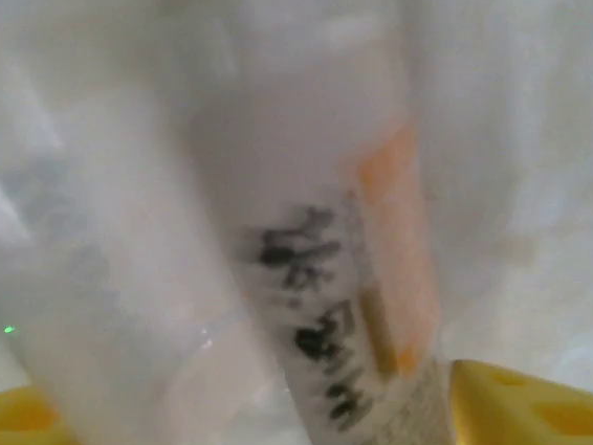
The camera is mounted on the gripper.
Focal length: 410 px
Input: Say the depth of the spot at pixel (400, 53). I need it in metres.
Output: Around 0.080 metres
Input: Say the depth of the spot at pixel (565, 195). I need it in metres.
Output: Around 0.097 metres
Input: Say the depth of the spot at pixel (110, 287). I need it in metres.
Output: Around 0.098 metres
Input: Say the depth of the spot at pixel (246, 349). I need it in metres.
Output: Around 0.110 metres
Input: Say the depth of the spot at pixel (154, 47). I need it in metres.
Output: Around 0.076 metres
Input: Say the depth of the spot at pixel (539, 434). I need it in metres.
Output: Around 0.061 metres
